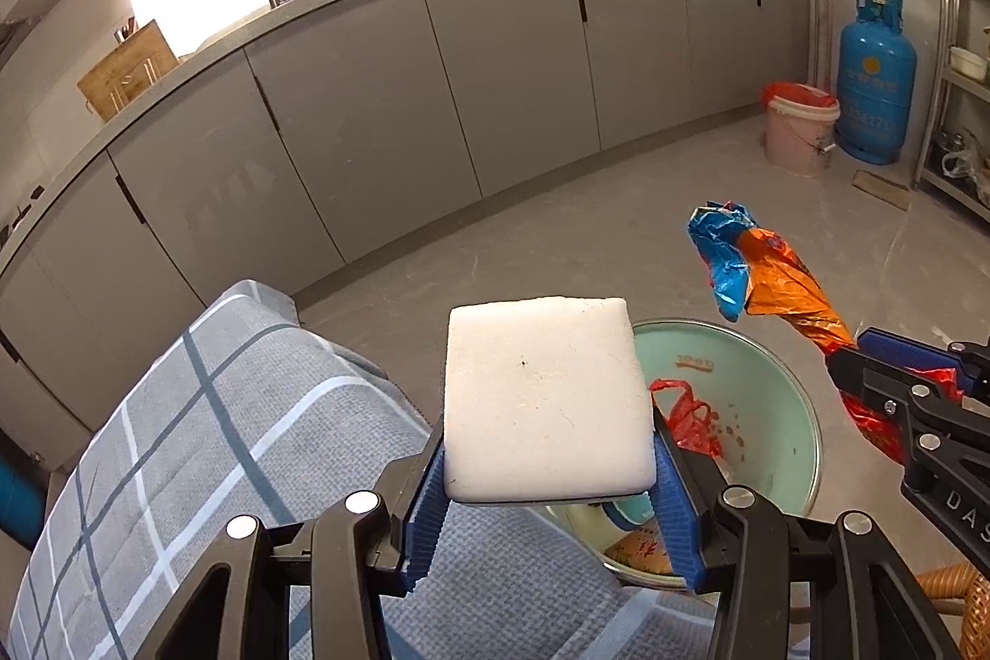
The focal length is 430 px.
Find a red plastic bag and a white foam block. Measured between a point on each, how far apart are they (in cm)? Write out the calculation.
Red plastic bag: pixel (693, 432), depth ≈ 40.3 cm
White foam block: pixel (548, 410), depth ≈ 10.5 cm
Difference in the image plane ≈ 17.8 cm
Depth difference = 40.3 − 10.5 = 29.8 cm
Straight-line distance = √(difference in the image plane² + depth difference²) = √(17.8² + 29.8²) = 34.7 cm
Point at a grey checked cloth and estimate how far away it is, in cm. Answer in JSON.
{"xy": [521, 649], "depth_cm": 12.3}
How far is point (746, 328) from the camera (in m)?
0.813
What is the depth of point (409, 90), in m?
0.876
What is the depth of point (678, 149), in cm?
135.3
